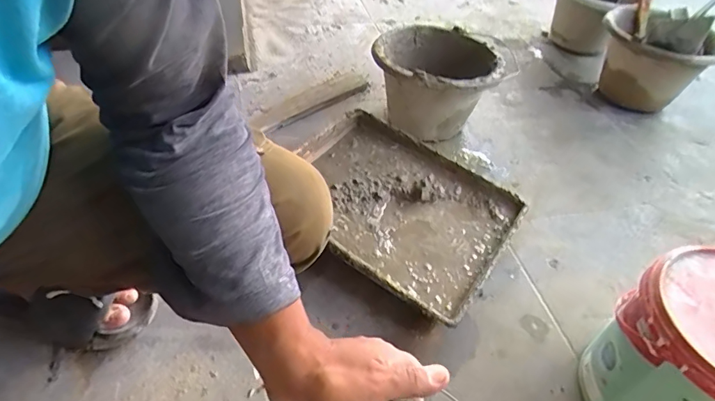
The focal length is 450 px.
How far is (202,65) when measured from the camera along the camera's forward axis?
30.8cm

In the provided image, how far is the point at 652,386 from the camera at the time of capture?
1.462ft

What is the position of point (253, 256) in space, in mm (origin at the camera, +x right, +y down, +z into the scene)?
(-77, 41, 332)

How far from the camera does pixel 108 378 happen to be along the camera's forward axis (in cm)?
54.1

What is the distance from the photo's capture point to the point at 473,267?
656 millimetres

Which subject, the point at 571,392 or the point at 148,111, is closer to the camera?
the point at 148,111

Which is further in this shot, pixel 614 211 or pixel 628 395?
pixel 614 211

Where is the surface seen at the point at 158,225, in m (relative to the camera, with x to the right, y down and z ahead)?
(-0.155, 0.020, 0.349)

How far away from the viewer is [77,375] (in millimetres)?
544

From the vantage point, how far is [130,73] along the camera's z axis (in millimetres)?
278

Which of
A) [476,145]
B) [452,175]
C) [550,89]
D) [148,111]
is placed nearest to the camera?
[148,111]

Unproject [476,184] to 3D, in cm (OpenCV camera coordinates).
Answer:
(20.0, -2.8, 75.8)

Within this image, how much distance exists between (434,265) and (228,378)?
0.315 m

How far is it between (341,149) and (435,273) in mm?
290

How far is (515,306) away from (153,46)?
0.573 m

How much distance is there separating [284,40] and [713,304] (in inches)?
41.77

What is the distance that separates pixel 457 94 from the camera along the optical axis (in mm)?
792

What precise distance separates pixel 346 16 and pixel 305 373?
121.5cm

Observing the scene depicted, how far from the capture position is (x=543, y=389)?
0.556 m

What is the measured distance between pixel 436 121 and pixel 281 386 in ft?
1.944

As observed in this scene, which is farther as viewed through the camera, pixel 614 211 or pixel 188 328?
pixel 614 211

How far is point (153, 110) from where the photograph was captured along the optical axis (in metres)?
0.310

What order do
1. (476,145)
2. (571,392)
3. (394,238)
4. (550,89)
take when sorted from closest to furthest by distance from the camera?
1. (571,392)
2. (394,238)
3. (476,145)
4. (550,89)
